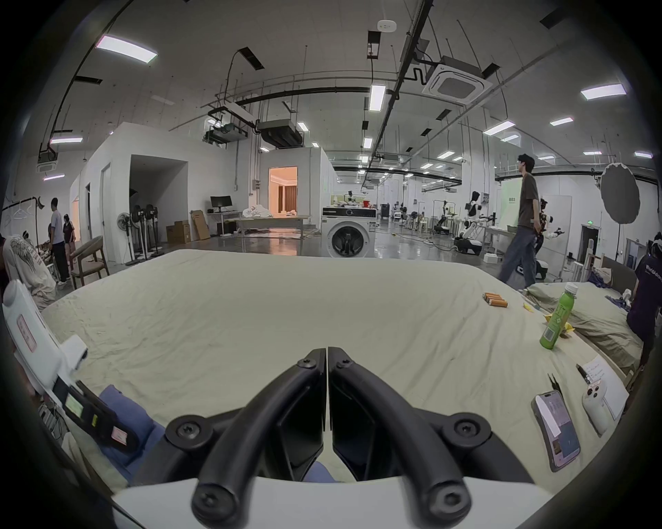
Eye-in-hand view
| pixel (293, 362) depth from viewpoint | 1.1 feet |
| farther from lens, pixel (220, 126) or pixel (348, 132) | Pixel (348, 132) |
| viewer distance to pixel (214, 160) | 16.8 feet |
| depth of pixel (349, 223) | 6.7 feet |
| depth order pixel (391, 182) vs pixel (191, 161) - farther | Pixel (391, 182) |
